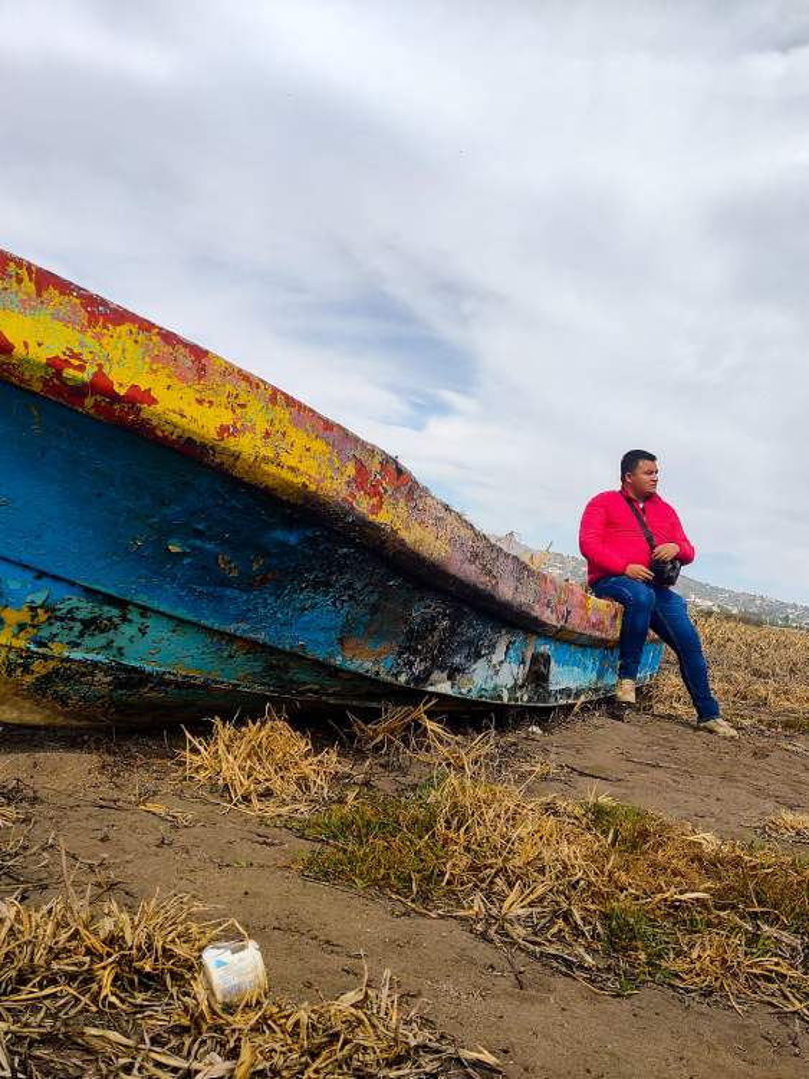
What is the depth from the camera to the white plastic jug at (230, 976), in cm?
142.5
